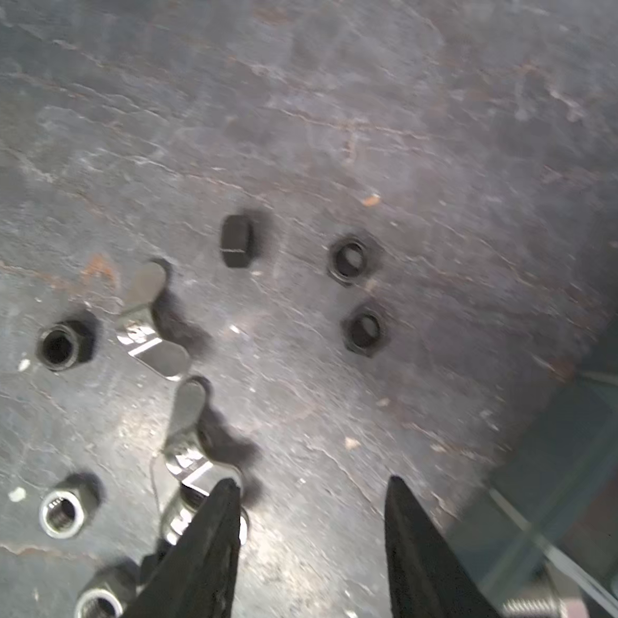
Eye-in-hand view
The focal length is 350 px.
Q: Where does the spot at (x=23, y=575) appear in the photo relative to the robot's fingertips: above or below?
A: Below.
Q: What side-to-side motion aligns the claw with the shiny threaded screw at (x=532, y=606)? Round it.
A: Right 4 in.
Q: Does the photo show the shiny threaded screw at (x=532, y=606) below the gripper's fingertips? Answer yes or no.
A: Yes.
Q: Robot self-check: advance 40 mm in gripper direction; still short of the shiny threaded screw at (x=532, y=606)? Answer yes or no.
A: No.
